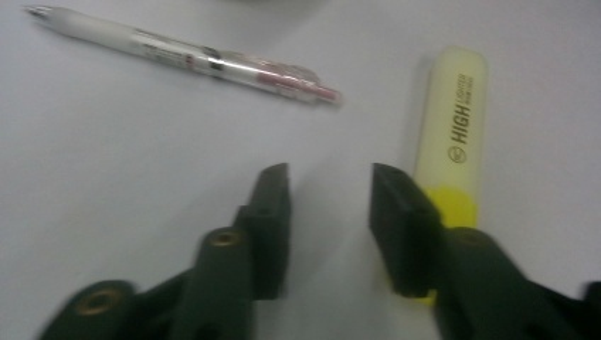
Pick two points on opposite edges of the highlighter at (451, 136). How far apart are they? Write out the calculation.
Physical size ~ 2.6 cm
Edge pixels: (420, 134), (482, 138)
Size in pixels = sqrt((482 - 420)**2 + (138 - 134)**2) = 62 px
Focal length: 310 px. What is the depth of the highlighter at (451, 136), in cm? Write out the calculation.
Depth = focal length * physical size / size in pixels = 310 * 2.6 / 62 = 13.0 cm
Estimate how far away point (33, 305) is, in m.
0.099
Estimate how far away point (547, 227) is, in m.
0.130
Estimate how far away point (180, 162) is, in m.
0.125
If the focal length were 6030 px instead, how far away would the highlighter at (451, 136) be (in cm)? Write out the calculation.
Depth = focal length * physical size / size in pixels = 6030 * 2.6 / 62 = 252.9 cm
